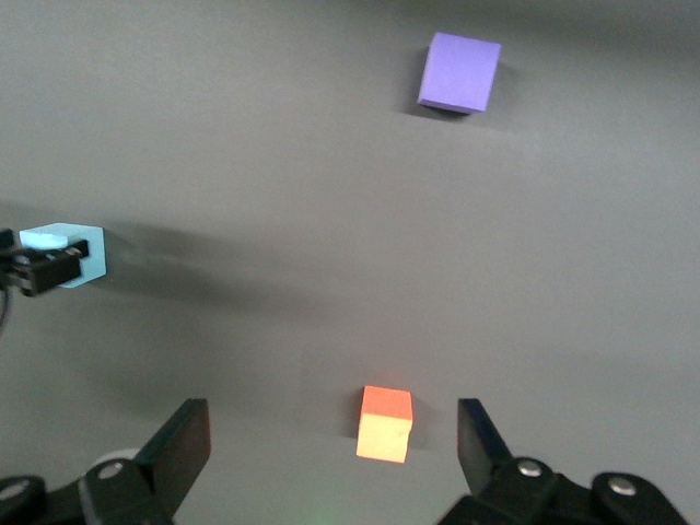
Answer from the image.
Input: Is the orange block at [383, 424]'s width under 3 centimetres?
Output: No.
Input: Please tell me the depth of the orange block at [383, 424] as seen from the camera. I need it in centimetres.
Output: About 50.8 centimetres.
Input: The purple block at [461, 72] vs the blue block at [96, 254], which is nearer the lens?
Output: The purple block.
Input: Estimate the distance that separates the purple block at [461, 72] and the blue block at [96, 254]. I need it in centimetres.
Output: About 46.7 centimetres.
